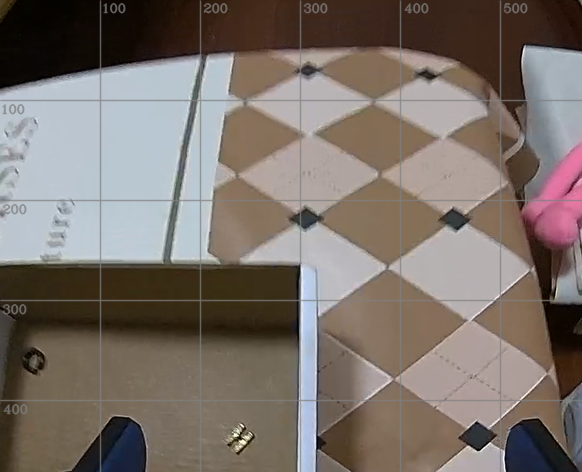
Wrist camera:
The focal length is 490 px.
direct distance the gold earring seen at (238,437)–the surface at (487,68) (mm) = 989
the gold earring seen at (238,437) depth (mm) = 213
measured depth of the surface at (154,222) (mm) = 275
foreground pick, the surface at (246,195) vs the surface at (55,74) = surface at (246,195)
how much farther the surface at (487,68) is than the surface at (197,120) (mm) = 656
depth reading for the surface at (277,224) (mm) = 269
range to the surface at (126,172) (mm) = 294
